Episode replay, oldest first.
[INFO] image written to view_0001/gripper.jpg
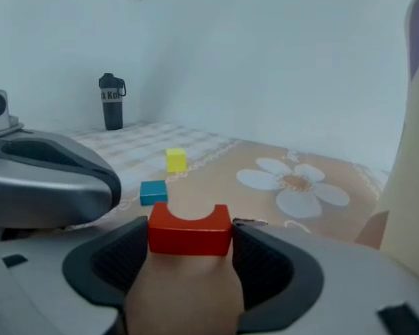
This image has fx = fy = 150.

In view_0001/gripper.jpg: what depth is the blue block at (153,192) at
162 millimetres.
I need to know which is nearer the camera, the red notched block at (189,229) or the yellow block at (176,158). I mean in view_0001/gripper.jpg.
The red notched block.
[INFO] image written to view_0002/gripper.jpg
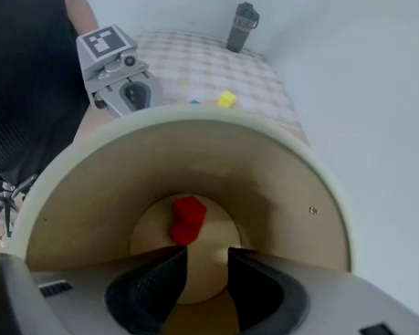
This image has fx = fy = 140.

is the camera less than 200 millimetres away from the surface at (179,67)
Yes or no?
No.
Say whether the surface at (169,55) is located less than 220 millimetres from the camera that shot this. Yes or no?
No.
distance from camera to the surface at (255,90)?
408 millimetres.
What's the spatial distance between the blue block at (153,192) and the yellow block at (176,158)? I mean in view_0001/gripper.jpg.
81 millimetres.
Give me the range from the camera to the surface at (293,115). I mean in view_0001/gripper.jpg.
367 millimetres.
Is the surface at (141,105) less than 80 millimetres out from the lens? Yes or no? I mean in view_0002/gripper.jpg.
No.
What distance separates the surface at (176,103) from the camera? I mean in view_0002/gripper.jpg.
310 millimetres.
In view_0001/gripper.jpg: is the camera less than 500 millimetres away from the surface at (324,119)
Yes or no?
Yes.
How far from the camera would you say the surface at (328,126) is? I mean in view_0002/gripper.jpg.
313 millimetres.
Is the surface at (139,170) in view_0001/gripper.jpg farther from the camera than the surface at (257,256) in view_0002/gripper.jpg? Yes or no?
Yes.
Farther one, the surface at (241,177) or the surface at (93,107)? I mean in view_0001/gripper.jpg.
The surface at (93,107).
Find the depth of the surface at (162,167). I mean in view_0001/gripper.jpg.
250 millimetres.
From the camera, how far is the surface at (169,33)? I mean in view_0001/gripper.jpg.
442 millimetres.
